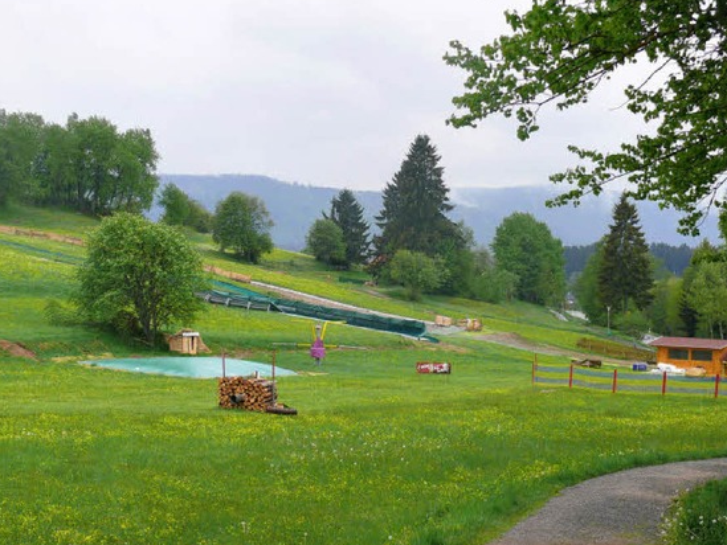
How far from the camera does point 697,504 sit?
1192 cm

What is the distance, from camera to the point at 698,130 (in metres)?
11.9

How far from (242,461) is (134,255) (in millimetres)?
32968

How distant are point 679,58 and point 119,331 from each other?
44.4m

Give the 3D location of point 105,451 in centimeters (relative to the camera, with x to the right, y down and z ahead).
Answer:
(-597, 415, 1694)

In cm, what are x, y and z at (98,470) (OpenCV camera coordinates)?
(-554, 414, 1533)

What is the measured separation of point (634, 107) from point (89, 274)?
42.3 metres

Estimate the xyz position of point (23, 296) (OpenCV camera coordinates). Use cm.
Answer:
(-2720, 195, 5847)

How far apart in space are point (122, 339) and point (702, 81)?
43150mm

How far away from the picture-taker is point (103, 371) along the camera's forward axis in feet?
125

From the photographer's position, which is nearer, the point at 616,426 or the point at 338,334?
the point at 616,426

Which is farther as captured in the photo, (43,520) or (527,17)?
(43,520)

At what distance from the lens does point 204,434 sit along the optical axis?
20.0 m

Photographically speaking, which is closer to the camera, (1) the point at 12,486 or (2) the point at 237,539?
(2) the point at 237,539

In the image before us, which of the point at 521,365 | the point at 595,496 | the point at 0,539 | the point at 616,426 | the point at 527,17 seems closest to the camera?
the point at 527,17

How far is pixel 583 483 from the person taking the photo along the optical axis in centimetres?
1491

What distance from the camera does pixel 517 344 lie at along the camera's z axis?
77494mm

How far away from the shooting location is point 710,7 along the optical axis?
8.94 meters

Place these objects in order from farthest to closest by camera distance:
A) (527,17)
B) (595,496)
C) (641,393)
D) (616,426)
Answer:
1. (641,393)
2. (616,426)
3. (595,496)
4. (527,17)

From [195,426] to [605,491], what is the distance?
1212cm

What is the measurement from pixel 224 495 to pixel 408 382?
2622 cm

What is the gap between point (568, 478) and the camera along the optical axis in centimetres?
1521

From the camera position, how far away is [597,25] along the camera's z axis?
9339 mm
